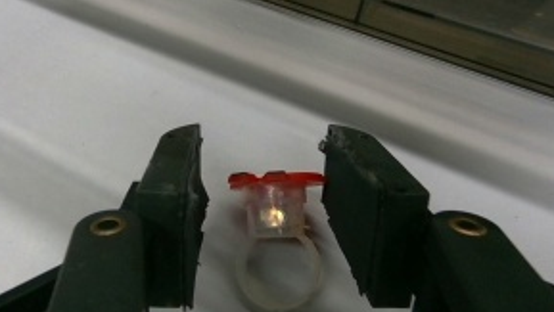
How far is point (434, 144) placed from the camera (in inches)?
5.37

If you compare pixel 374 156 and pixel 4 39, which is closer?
pixel 374 156

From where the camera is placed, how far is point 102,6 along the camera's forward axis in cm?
16.0

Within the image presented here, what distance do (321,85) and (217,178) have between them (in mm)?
51

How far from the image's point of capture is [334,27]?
163 mm

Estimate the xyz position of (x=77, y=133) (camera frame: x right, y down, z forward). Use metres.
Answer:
(-0.064, -0.007, 0.127)

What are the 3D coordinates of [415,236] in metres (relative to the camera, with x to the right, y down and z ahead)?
(0.022, 0.013, 0.072)

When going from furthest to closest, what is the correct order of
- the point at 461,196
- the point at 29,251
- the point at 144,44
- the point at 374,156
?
the point at 144,44, the point at 461,196, the point at 29,251, the point at 374,156

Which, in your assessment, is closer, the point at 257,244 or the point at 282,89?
the point at 257,244

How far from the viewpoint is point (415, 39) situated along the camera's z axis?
15.7cm

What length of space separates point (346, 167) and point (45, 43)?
0.421 ft

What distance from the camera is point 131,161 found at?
124 mm

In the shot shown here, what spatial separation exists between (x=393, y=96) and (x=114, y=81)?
3.81 inches

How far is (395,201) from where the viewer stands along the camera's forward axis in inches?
2.75

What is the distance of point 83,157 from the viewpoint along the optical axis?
0.403ft

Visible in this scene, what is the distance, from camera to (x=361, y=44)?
15.8 cm

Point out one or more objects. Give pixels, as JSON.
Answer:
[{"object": "red-topped ring", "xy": [275, 236]}]

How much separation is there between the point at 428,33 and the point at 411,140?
4.4 cm
